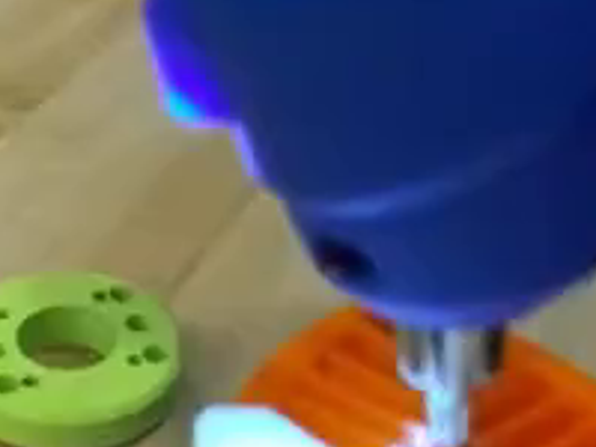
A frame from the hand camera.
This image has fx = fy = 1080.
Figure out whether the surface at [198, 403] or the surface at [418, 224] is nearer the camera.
the surface at [418, 224]

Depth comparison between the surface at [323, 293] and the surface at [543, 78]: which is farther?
the surface at [323, 293]

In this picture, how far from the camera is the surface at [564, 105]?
approximately 92 mm

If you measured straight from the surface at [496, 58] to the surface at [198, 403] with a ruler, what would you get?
approximately 338 mm

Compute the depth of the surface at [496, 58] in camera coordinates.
approximately 88 mm

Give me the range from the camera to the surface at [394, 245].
approximately 101 mm

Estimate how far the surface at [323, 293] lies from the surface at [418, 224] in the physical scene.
approximately 385 mm

